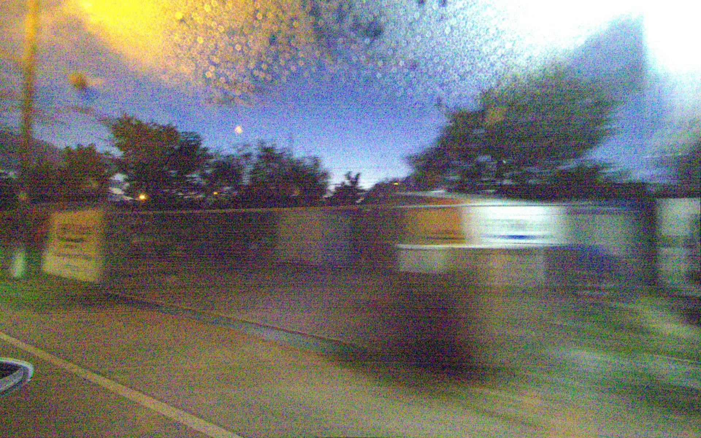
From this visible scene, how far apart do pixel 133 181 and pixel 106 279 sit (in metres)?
21.7

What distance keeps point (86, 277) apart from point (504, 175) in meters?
14.3

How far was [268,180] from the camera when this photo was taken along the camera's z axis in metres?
22.3

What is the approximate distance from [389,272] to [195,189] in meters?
28.2

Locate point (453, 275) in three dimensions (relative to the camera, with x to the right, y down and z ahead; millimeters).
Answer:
(1215, 571, 4251)

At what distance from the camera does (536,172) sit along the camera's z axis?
14.0 meters

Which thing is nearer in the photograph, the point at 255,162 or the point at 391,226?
the point at 391,226

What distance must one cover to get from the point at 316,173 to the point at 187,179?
11.5m

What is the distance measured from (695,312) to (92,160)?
1700 inches

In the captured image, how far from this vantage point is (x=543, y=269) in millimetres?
4058

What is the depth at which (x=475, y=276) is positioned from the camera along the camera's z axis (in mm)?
3814

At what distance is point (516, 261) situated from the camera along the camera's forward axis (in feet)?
12.7

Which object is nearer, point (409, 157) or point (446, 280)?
point (446, 280)

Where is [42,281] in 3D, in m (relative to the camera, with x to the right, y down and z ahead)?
(-7.44, 1.30, 8.65)

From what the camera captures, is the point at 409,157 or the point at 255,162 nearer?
the point at 409,157

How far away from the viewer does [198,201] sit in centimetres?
2702

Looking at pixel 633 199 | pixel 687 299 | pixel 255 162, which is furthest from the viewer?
pixel 255 162

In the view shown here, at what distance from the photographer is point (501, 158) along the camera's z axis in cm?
1498

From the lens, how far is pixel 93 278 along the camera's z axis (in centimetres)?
826

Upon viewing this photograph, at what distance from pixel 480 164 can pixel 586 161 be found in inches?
196

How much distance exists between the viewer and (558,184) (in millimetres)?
13972

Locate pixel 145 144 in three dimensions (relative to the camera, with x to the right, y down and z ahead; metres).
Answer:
(-13.90, -5.30, 24.23)

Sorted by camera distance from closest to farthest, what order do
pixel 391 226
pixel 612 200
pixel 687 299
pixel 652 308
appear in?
pixel 391 226
pixel 687 299
pixel 652 308
pixel 612 200
